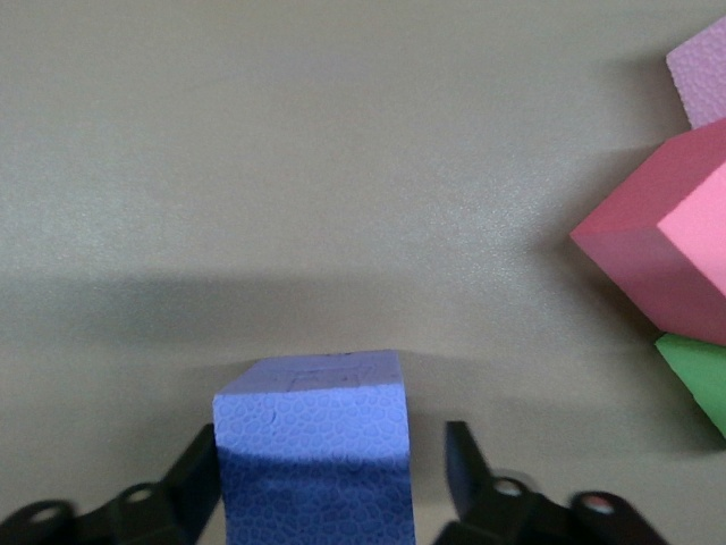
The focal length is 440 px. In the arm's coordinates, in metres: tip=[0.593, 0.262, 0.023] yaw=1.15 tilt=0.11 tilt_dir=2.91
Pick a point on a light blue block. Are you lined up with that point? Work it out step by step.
Light blue block: pixel (311, 428)
Going straight down, the gripper lands at: (336, 434)
Offset right in the picture: about -0.005 m
Offset up in the picture: about 0.014 m
Picture right, in the arm's axes = (cos(yaw), sin(yaw)) = (cos(1.15), sin(1.15)) = (0.408, 0.913)
Picture up, in the arm's axes = (-sin(yaw), cos(yaw)) = (-0.913, 0.408)
Move = offset right * picture right + offset up * picture up = -0.005 * (0.408, 0.913) + 0.014 * (-0.913, 0.408) = (-0.015, 0.001) m
Goal = tip + move = (0.593, 0.262) + (-0.015, 0.001) = (0.578, 0.263) m
Length of the move = sqrt((-0.015)^2 + 0.001^2) = 0.015 m
Lined up (within 0.02 m)? 0.015 < 0.02, so yes
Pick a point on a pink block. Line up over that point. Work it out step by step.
Pink block: pixel (653, 235)
Going straight down, the gripper lands at: (336, 434)
Offset right in the picture: about 0.105 m
Offset up in the picture: about 0.071 m
Picture right, in the arm's axes = (cos(yaw), sin(yaw)) = (cos(1.15), sin(1.15)) = (0.408, 0.913)
Picture up, in the arm's axes = (-sin(yaw), cos(yaw)) = (-0.913, 0.408)
Move = offset right * picture right + offset up * picture up = 0.105 * (0.408, 0.913) + 0.071 * (-0.913, 0.408) = (-0.022, 0.125) m
Goal = tip + move = (0.593, 0.262) + (-0.022, 0.125) = (0.571, 0.387) m
Length of the move = sqrt((-0.022)^2 + 0.125^2) = 0.127 m
Lined up already (within 0.02 m)? 0.127 >= 0.02, so no
